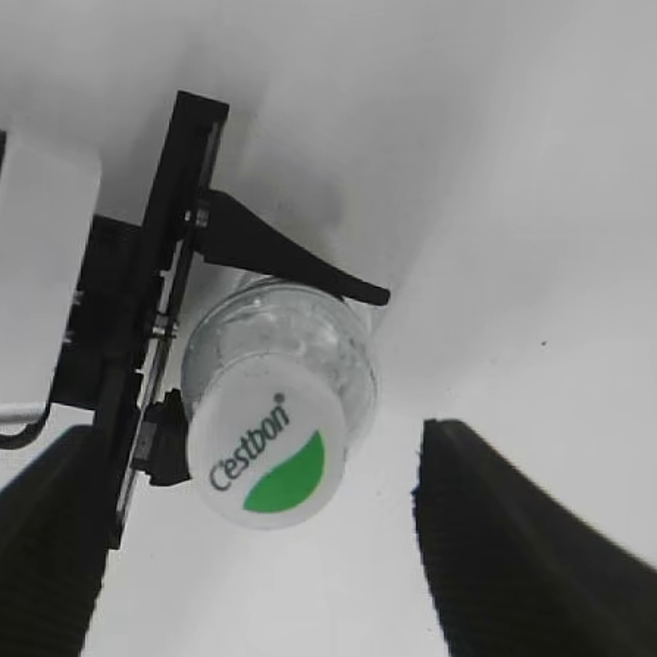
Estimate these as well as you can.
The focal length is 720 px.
[request] Suppose the gripper extends 0.02 metres forward. Do the fingertips end up beyond the point level with the bottle? Return JSON.
[reply] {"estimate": false}
[request] Say whether the white cap at pixel [266, 437] is within 0.03 metres of the line the gripper points along. Return JSON.
[reply] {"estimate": true}
